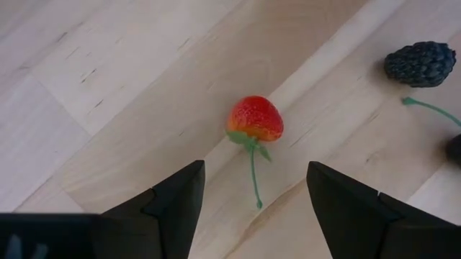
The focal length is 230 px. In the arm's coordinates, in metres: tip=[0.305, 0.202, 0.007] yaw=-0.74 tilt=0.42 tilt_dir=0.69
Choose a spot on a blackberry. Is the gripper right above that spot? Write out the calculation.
Blackberry: at (422, 64)
Where the gripper would land: (250, 169)
Error right in the image ≈ 0.082 m
Error up in the image ≈ 0.052 m
Image right, in the arm's axes = (cos(yaw), sin(yaw)) = (cos(-0.74), sin(-0.74)) = (0.738, -0.674)
Image up, in the arm's axes = (-sin(yaw), cos(yaw)) = (0.674, 0.738)
Move = error right × image right + error up × image up = 0.082 × (0.738, -0.674) + 0.052 × (0.674, 0.738) = (0.096, -0.017) m
Goal = tip + move = (0.305, 0.202) + (0.096, -0.017) = (0.401, 0.185) m
Distance to move = √(0.096² + (-0.017)²) = 0.097 m
Lined up (within 0.02 m)? 0.097 ≥ 0.02, so no
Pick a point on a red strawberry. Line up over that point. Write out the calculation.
Red strawberry: at (256, 118)
Where the gripper would land: (250, 169)
Error right in the image ≈ 0.000 m
Error up in the image ≈ 0.025 m
Image right, in the arm's axes = (cos(yaw), sin(yaw)) = (cos(-0.74), sin(-0.74)) = (0.738, -0.674)
Image up, in the arm's axes = (-sin(yaw), cos(yaw)) = (0.674, 0.738)
Move = error right × image right + error up × image up = 0.000 × (0.738, -0.674) + 0.025 × (0.674, 0.738) = (0.017, 0.018) m
Goal = tip + move = (0.305, 0.202) + (0.017, 0.018) = (0.322, 0.220) m
Distance to move = √(0.017² + 0.018²) = 0.025 m
Lined up already (within 0.02 m)? 0.025 ≥ 0.02, so no
